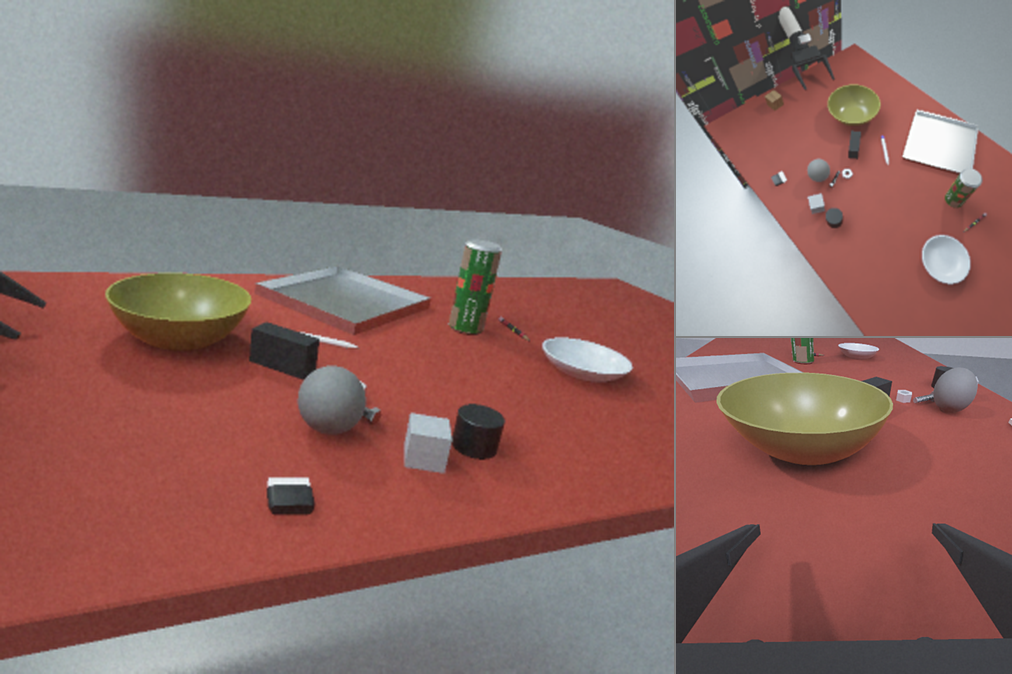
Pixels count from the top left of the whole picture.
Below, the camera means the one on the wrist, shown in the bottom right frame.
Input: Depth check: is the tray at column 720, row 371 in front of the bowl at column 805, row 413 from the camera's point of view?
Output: No
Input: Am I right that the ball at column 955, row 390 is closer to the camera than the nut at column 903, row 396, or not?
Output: Yes
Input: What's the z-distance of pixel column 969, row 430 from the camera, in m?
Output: 0.339 m
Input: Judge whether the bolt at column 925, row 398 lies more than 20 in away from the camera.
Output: No
